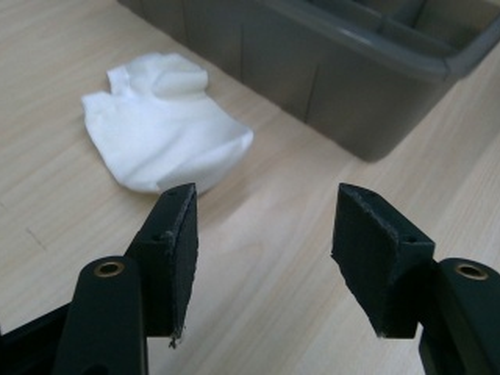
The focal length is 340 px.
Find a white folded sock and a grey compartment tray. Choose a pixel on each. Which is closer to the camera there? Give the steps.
White folded sock: at (164, 141), depth ≈ 21.6 cm
Grey compartment tray: at (342, 86), depth ≈ 18.8 cm
Depths: 18.8 < 21.6
Answer: grey compartment tray
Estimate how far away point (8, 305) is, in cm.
16.1
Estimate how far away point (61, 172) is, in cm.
20.4
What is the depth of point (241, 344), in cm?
15.5
